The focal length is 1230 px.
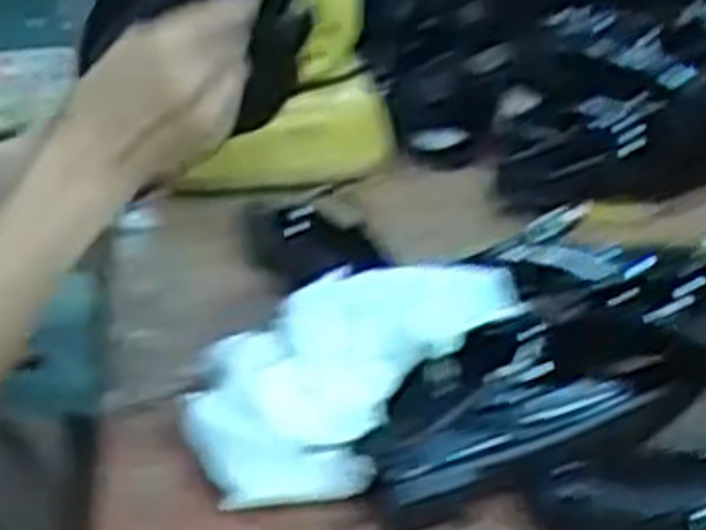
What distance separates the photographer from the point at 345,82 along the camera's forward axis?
1.25 m

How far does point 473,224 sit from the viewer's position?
1116 millimetres

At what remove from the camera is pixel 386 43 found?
126.5 cm

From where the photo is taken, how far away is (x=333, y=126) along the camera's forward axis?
1.12m

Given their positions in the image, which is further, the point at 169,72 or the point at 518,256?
the point at 518,256

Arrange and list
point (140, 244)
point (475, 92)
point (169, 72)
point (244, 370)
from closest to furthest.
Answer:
point (169, 72), point (244, 370), point (140, 244), point (475, 92)

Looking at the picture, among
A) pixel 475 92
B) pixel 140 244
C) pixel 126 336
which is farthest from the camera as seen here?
pixel 475 92

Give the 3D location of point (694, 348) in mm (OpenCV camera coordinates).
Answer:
(194, 47, 705)

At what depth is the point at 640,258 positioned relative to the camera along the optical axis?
0.92 metres

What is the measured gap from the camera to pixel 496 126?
1.20 meters

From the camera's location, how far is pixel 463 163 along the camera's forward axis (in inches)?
47.73

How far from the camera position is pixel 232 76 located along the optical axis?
0.65 m

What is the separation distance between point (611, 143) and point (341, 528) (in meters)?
0.54

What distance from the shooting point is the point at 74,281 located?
1.02m

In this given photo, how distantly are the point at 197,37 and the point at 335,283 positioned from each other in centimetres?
26.7

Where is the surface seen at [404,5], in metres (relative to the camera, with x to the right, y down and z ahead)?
(0.053, -0.266, 1.259)

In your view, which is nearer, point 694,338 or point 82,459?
point 694,338

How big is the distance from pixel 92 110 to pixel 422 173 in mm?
593

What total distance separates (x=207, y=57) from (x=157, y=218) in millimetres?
511

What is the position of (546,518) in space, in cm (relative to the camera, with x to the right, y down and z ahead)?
(11.0, 14.4, 70.2)

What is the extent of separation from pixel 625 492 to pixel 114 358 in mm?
395

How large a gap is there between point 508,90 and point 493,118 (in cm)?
3.5

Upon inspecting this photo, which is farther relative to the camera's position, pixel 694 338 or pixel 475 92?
pixel 475 92
